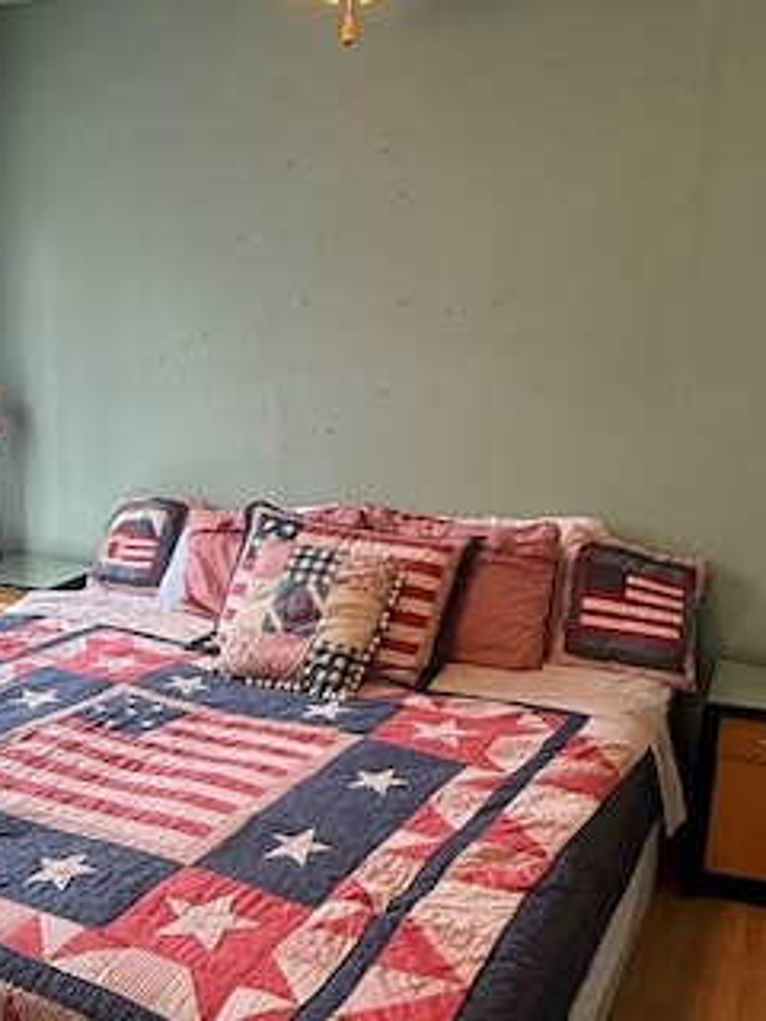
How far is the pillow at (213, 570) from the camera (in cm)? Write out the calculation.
Edges: (221, 507), (205, 618)
True size ≈ 33.9 cm
Size in the image = √((221 − 205)² + (618 − 507)²) = 112 px
Focal length ≈ 1060 px
Depth = focal length × true size ÷ size in the image = 1060 × 33.9 ÷ 112 = 320.8 cm
